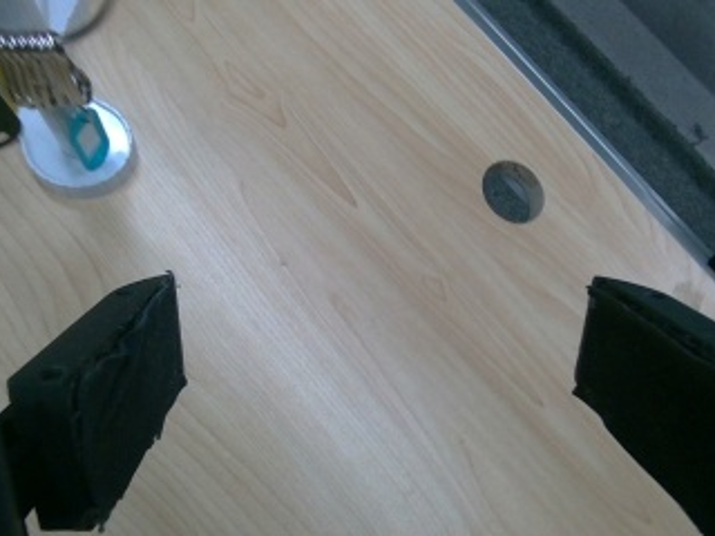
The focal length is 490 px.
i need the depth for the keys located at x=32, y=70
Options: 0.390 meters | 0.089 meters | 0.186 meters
0.186 meters
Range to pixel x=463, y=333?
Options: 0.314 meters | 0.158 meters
0.314 meters
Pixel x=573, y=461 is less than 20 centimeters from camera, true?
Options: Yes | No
No
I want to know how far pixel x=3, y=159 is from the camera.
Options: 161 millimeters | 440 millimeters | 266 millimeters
266 millimeters
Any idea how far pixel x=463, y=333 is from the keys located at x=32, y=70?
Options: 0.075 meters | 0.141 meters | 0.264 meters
0.264 meters
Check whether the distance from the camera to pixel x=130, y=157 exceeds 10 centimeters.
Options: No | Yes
Yes
